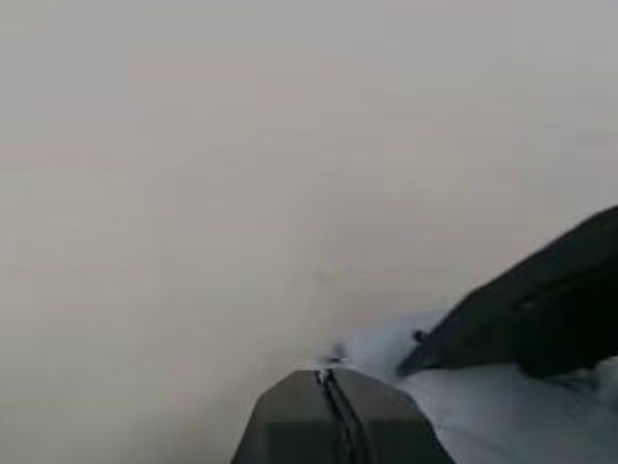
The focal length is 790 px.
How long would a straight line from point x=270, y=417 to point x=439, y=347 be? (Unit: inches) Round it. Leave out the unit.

3

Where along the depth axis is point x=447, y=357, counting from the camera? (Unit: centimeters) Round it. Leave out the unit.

14

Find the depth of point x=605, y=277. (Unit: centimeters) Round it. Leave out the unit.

14

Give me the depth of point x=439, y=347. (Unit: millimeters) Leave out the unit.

141

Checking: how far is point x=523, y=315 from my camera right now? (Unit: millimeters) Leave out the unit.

140

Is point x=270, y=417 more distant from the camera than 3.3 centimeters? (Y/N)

Y.

